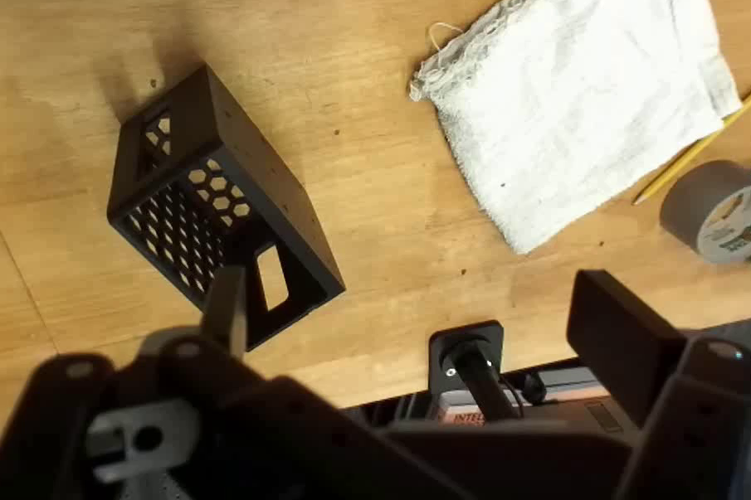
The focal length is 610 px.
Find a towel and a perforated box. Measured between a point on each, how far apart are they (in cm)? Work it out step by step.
Towel: at (581, 82), depth ≈ 48.0 cm
Perforated box: at (209, 202), depth ≈ 47.7 cm
Offset in the image plane ≈ 30.8 cm
Depth offset = 48.0 − 47.7 = 0.3 cm
Total distance = √(offset in the image plane² + depth offset²) = √(30.8² + 0.3²) = 30.8 cm
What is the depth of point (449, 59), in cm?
45.3
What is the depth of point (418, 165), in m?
0.507
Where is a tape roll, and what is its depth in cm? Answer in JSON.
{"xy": [725, 208], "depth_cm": 53.8}
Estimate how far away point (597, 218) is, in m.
0.572
